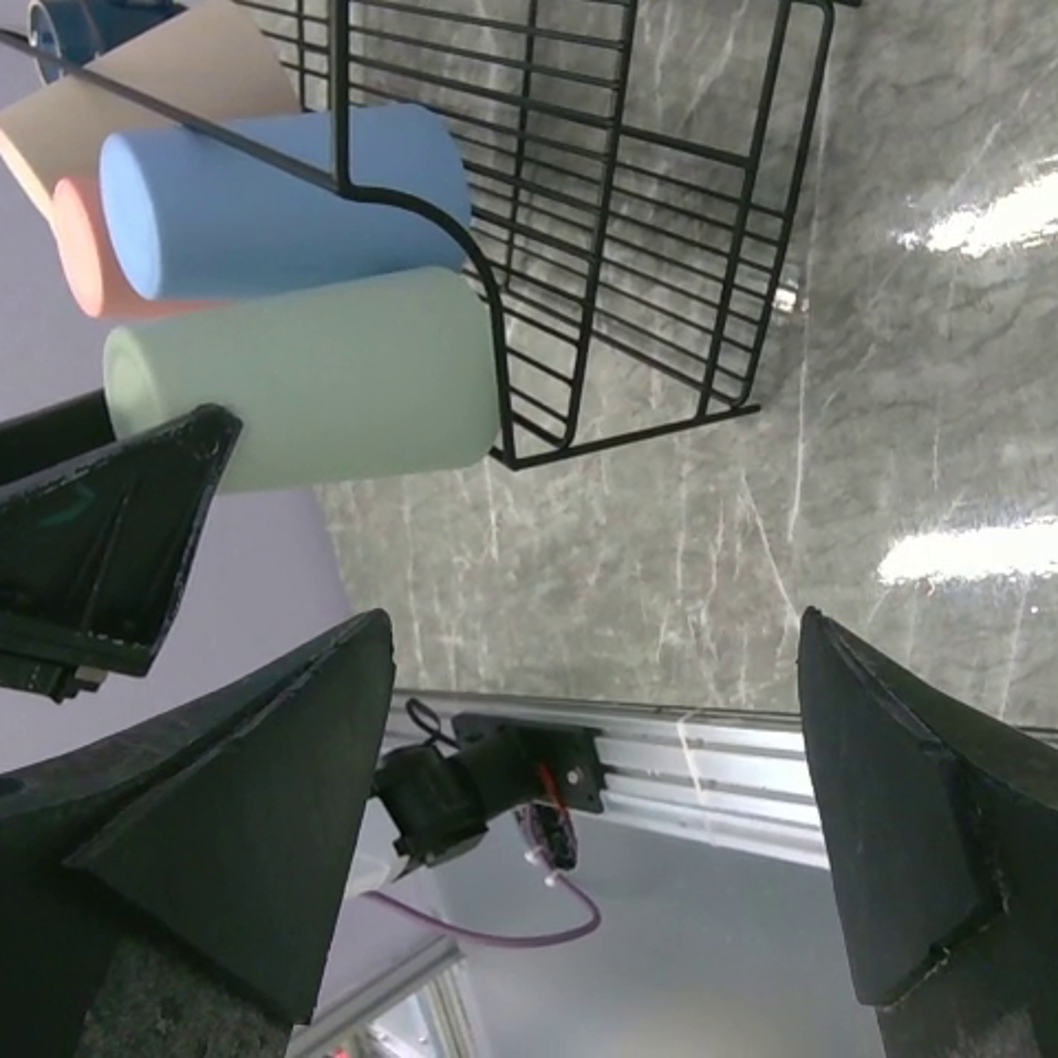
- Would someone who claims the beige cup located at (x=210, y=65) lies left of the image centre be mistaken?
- No.
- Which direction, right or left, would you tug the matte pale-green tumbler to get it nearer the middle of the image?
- Right.
